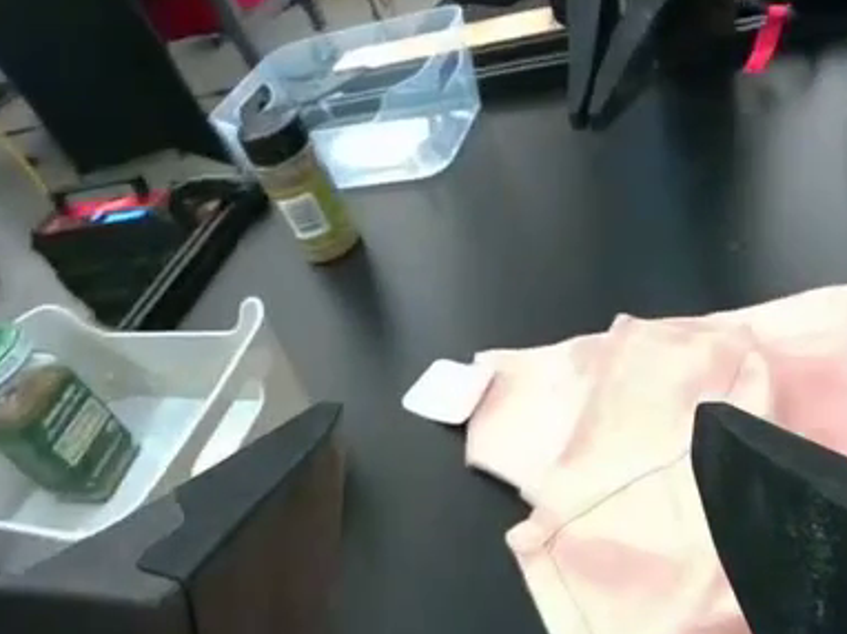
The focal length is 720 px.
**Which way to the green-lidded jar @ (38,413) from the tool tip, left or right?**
left

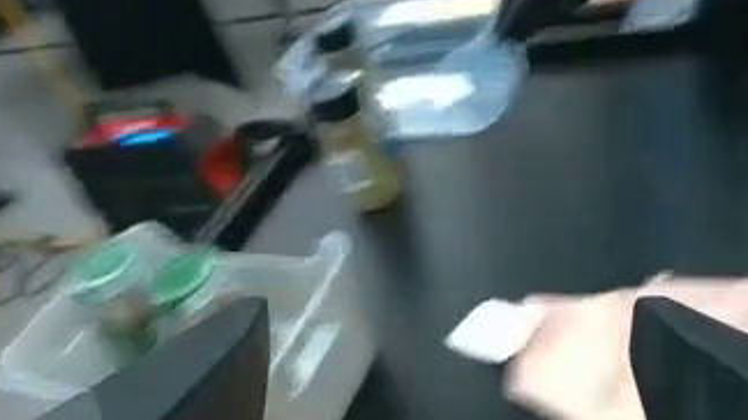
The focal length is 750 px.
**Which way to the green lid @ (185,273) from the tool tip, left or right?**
left

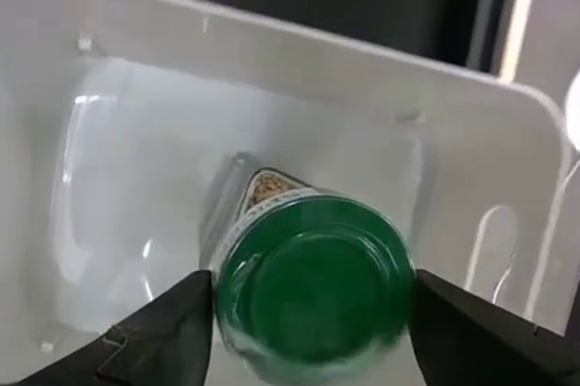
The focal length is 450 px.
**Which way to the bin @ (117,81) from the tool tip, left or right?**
left

